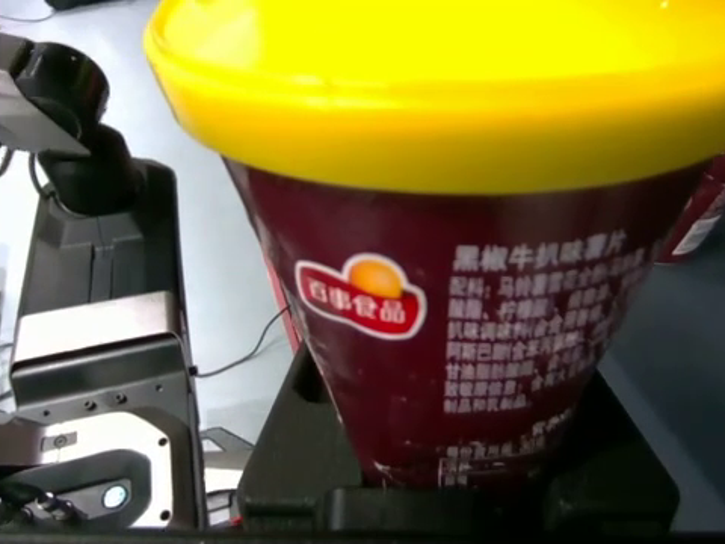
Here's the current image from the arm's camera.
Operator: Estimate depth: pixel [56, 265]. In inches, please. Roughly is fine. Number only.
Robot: 21
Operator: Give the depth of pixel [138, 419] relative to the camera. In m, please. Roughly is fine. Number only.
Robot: 0.43
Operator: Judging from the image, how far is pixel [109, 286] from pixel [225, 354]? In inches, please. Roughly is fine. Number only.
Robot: 31
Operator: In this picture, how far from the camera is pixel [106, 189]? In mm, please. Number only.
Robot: 538
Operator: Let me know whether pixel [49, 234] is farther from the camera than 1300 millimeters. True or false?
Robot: false
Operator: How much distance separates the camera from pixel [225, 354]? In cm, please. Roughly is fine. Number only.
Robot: 126
